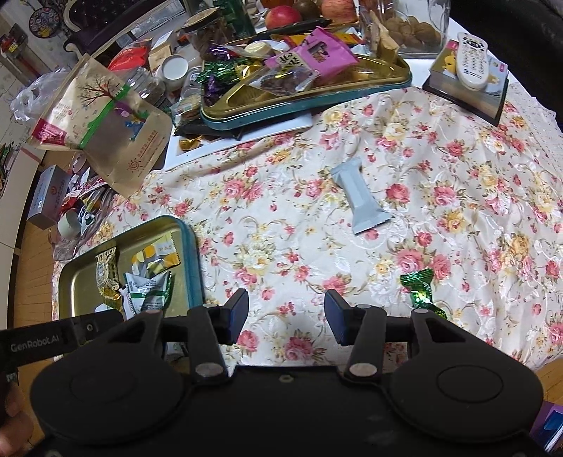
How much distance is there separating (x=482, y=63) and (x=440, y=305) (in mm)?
323

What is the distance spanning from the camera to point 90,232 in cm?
35.2

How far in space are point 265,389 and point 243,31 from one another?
0.586 metres

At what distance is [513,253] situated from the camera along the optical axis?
207 millimetres

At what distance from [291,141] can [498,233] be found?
27.6cm

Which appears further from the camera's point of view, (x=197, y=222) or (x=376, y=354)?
(x=197, y=222)

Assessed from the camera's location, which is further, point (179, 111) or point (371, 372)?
point (179, 111)

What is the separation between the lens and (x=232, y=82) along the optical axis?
0.311 m

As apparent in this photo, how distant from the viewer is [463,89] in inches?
10.32

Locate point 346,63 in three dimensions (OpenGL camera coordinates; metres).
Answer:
(0.077, 0.220, -0.289)

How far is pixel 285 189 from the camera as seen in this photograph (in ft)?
1.008

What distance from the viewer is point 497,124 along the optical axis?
25.7cm

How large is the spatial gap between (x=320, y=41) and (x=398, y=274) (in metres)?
0.304

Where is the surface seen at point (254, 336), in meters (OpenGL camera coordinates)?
(-0.034, -0.109, -0.255)

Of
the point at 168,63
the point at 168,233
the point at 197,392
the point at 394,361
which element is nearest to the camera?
the point at 197,392

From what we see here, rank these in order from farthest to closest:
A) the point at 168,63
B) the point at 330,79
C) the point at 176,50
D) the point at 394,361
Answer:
the point at 176,50 → the point at 168,63 → the point at 330,79 → the point at 394,361

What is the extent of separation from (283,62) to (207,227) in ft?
0.788

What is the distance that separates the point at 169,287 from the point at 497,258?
378mm

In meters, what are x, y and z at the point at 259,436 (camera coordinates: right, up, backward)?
(-0.005, -0.038, -0.037)

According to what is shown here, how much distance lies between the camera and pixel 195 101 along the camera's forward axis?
1.163 feet

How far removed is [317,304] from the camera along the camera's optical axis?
9.87 inches

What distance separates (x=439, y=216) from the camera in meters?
0.246

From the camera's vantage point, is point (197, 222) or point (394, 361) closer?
point (394, 361)
